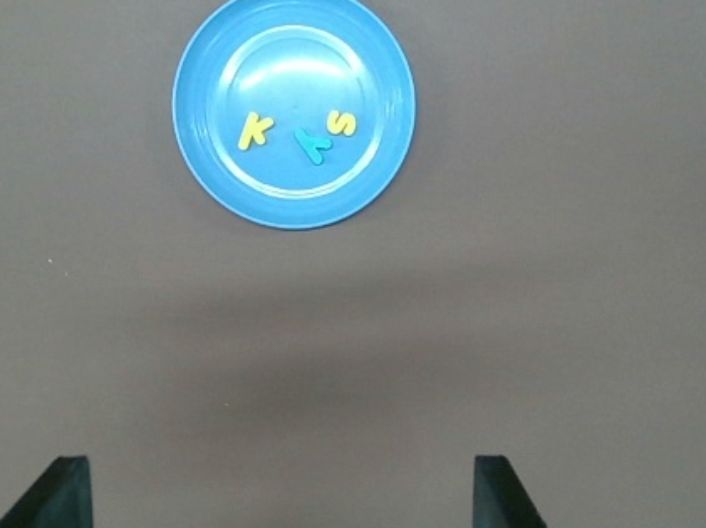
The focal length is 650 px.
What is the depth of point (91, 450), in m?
0.590
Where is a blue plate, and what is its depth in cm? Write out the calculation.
Pixel: (292, 99)
Edge pixels: (173, 106), (415, 106)
Size in pixels = 415 - 173 = 242 px
Real size ≈ 19.8 cm
Distance from the camera = focal length · real size / size in pixels = 650 · 19.8 / 242 = 53.2 cm
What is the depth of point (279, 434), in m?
0.590
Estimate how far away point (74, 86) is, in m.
0.548
